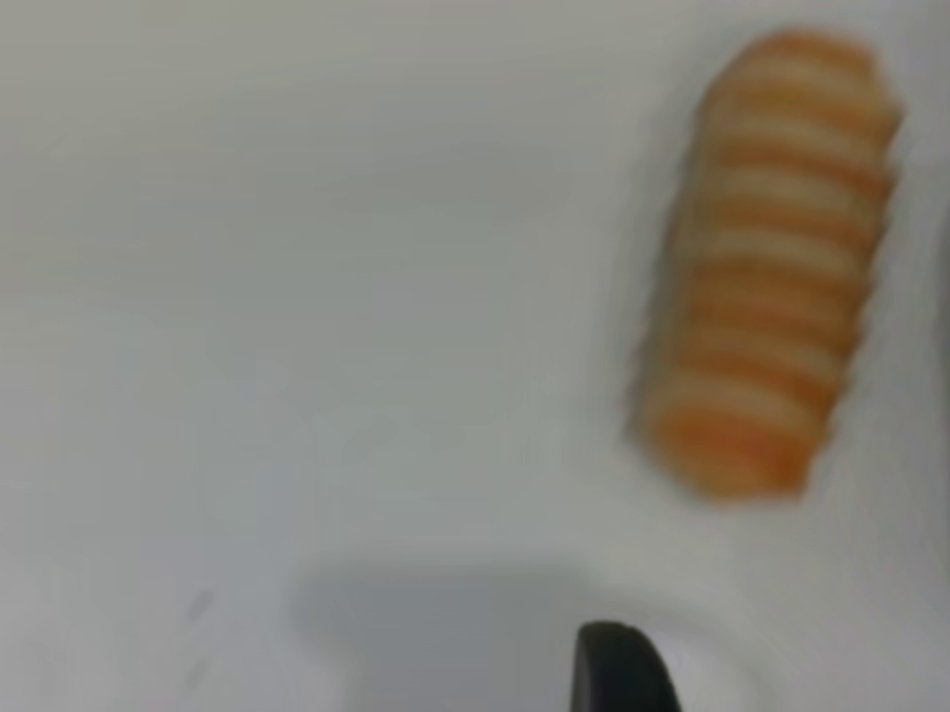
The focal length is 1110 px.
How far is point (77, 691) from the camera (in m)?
0.381
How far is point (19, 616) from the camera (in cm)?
38.8
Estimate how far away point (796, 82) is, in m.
0.350
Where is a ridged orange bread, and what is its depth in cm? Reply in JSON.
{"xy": [778, 218], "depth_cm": 33.9}
